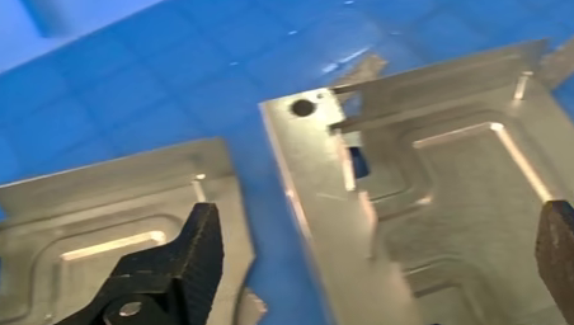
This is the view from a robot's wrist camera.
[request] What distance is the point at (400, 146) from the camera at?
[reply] 20.8 centimeters.
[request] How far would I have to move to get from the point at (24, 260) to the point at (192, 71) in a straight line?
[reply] 11.1 centimeters.
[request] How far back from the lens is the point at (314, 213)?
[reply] 18.7 centimeters.
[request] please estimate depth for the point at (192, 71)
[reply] 26.5 centimeters.
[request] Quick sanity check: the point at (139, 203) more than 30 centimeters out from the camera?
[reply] Nope.
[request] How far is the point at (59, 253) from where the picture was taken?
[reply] 20.0 centimeters.
